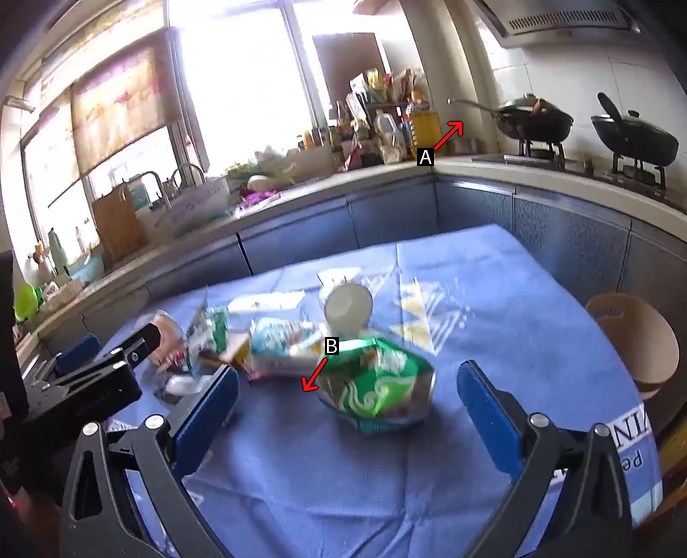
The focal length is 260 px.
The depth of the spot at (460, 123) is one thousand eighty-two millimetres.
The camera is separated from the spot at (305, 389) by two hundred ninety-one millimetres.
